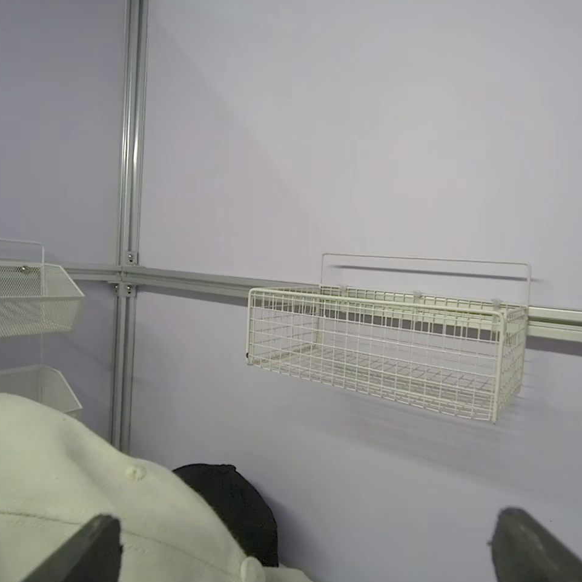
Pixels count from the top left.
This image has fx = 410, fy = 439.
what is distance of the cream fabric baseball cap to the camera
Estimated at 20.0 cm.

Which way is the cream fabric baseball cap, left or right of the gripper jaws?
The cream fabric baseball cap? left.

